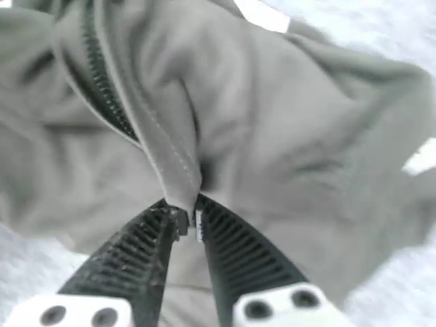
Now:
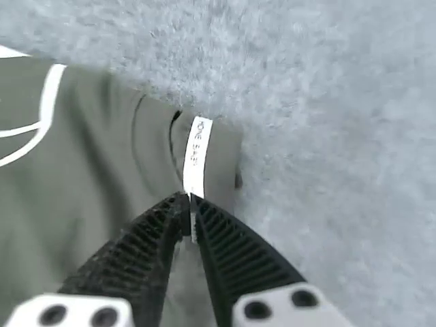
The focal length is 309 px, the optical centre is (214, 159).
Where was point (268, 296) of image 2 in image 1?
on the gripper
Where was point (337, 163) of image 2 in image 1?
out of view
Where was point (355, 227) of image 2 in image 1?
out of view
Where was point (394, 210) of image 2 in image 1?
out of view
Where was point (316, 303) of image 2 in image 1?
on the gripper
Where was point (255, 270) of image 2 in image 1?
on the gripper
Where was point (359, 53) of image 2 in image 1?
out of view
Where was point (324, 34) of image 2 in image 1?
out of view
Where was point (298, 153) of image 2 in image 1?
out of view
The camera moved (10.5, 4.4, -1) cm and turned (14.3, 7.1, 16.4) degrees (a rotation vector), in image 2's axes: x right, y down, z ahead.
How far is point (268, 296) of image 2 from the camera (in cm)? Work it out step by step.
In image 1: it moves with the camera, so can't triangulate
Depth by eye ≈ 7.6 cm
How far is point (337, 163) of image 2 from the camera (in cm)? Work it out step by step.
In image 1: out of view, so can't triangulate
Depth by eye ≈ 21.4 cm
